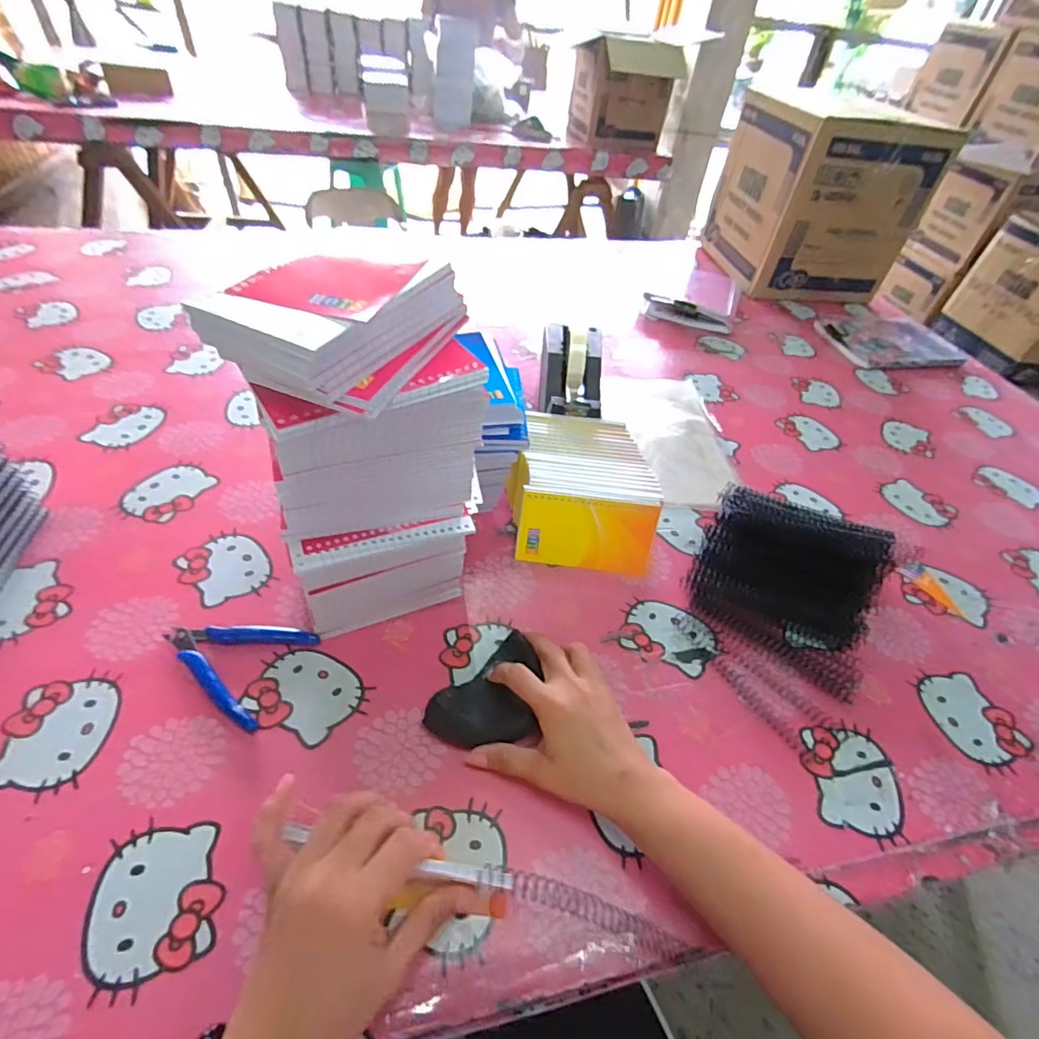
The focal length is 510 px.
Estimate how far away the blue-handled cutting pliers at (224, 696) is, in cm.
42.1
